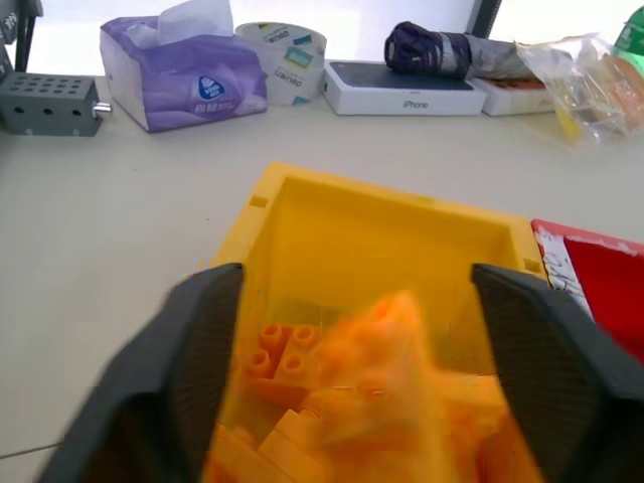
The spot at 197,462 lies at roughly 7.3 centimetres from the camera.
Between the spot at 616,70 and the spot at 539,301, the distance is 53.9 centimetres.
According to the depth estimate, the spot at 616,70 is 46.4 centimetres from the camera.
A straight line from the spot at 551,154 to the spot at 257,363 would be 39.0 centimetres long.
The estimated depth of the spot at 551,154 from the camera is 41.2 centimetres.
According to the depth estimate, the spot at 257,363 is 16.9 centimetres from the camera.
